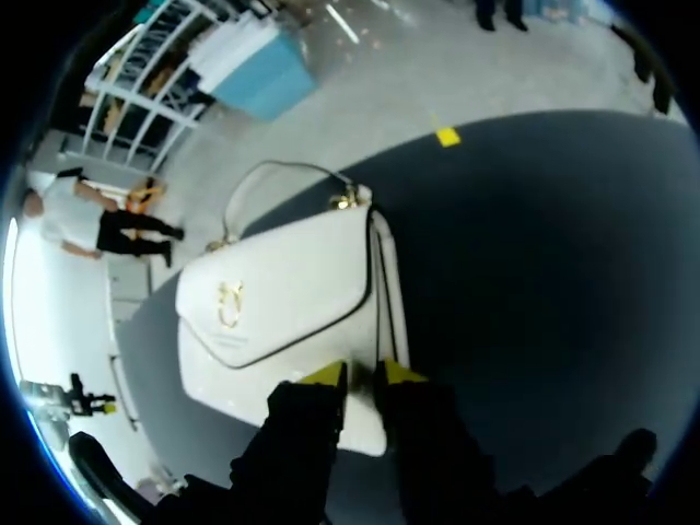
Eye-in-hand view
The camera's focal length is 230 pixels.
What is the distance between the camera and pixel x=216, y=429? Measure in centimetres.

23.8 cm

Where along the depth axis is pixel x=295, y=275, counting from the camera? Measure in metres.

0.139 m

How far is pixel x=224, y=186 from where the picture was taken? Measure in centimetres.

145.1 cm

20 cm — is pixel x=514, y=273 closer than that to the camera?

Yep

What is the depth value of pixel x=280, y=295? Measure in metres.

0.143 m

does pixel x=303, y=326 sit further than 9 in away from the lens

Nope

